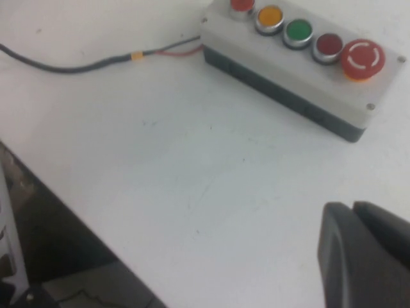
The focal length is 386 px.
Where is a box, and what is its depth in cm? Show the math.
Location: (301, 71)
Endpoints: (272, 98), (318, 16)
Size in the image = sqrt((318 - 272)**2 + (98 - 16)**2) = 94 px
Actual size ~ 9.4 cm
Distance from the camera = focal length * actual size / size in the image = 386 * 9.4 / 94 = 38.6 cm
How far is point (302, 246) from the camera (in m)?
0.38
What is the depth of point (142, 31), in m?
0.49
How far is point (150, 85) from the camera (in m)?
0.47
